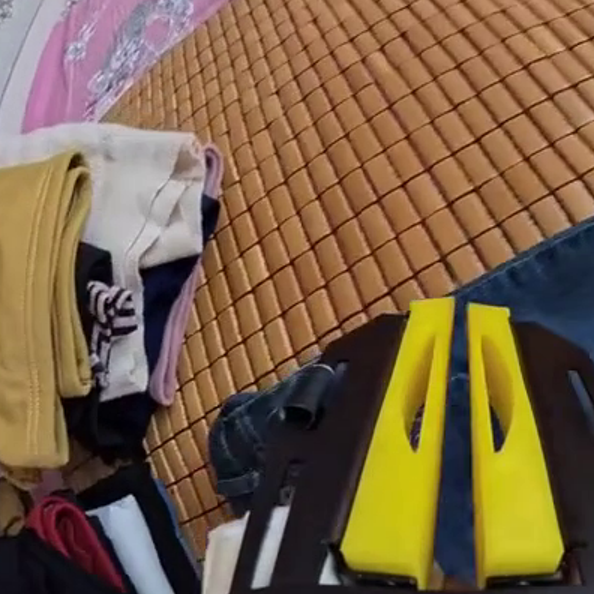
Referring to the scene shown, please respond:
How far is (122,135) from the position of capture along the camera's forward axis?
40.2 centimetres

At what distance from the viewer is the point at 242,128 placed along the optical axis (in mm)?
493

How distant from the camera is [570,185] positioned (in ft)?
0.881

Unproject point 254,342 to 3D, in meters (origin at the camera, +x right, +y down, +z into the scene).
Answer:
(-0.041, 0.042, 0.410)

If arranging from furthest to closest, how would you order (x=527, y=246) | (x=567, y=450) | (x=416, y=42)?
(x=416, y=42) → (x=527, y=246) → (x=567, y=450)

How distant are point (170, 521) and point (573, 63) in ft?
1.916

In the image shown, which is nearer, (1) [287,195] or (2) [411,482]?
(2) [411,482]

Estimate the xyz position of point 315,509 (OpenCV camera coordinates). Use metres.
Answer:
(0.001, 0.037, 0.070)

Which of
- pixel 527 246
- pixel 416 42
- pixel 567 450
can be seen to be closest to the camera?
pixel 567 450

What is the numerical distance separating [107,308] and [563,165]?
0.392 meters

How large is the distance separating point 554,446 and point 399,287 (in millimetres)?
272

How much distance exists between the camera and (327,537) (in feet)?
0.212

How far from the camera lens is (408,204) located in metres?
0.348

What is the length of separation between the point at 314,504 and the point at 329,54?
1.619ft

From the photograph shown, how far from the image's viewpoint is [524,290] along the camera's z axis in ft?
0.835

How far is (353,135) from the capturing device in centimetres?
39.7

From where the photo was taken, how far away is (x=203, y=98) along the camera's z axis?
0.564 m

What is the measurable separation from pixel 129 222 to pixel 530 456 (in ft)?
1.262

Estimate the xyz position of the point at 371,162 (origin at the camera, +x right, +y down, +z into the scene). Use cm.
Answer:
(6.3, -12.4, 37.8)

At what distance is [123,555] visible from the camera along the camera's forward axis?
364mm

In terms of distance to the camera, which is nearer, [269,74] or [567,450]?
[567,450]

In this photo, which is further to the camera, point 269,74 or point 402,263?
point 269,74

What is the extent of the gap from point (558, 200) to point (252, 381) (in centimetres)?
31.1
